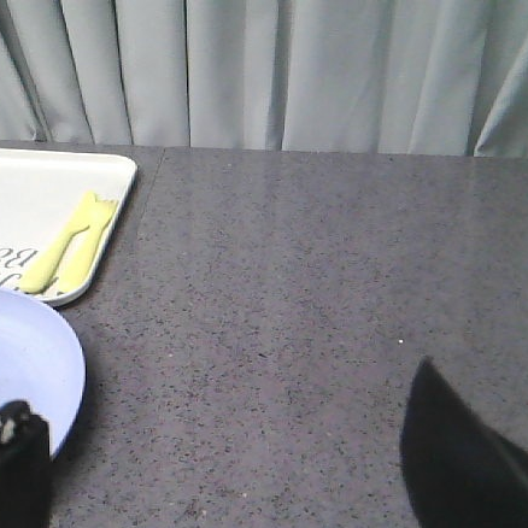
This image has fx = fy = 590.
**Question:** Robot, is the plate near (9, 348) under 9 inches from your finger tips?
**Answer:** No.

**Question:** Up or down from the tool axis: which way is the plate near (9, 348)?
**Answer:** Down.

